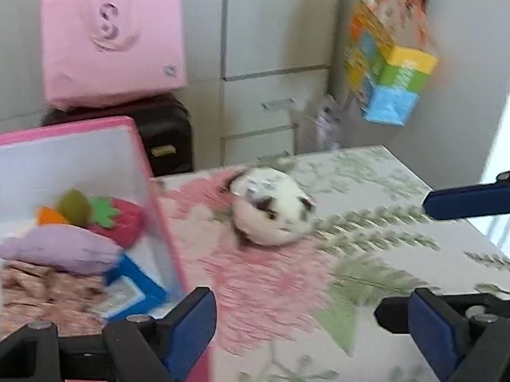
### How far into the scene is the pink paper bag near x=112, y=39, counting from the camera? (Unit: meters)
approx. 0.870 meters

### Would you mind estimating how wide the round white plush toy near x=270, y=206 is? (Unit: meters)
approx. 0.079 meters

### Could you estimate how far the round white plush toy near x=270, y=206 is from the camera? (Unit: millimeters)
approx. 429 millimeters

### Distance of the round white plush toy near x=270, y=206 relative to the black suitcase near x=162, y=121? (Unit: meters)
approx. 0.614 meters

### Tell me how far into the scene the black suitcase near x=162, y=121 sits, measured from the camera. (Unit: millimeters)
approx. 950 millimeters

